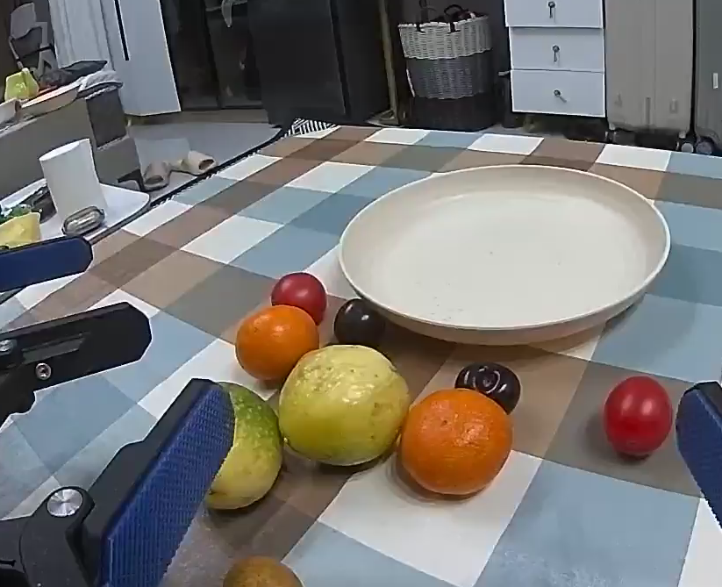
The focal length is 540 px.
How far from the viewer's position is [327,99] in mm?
2203

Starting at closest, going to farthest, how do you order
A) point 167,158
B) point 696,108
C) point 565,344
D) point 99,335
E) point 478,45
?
point 99,335 < point 565,344 < point 696,108 < point 478,45 < point 167,158

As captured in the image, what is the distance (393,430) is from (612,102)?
1.72m

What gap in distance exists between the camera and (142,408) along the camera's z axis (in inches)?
10.59

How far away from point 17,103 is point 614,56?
181.6cm

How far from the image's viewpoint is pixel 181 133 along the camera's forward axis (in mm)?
2820

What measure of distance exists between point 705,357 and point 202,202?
0.45m

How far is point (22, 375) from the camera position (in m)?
0.13

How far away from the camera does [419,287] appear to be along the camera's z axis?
0.31 meters

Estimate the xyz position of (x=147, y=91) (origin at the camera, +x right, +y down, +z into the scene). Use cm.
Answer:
(-139.3, -121.5, 305.2)

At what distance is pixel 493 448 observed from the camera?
7.02 inches

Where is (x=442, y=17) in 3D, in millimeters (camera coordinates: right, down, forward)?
(290, -1070, 1888)

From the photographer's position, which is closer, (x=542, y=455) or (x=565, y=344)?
(x=542, y=455)

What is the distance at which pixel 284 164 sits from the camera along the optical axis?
1.840ft

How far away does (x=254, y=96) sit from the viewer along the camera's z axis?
2.56 metres

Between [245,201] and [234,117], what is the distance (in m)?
2.46

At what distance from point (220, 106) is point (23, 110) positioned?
1659 mm

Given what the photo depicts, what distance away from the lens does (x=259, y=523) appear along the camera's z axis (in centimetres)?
19.9

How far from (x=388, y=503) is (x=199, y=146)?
2561 millimetres

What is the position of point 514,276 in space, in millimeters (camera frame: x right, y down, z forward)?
(89, -9, 305)

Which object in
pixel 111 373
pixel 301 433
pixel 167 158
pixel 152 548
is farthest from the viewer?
pixel 167 158

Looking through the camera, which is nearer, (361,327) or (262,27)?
(361,327)
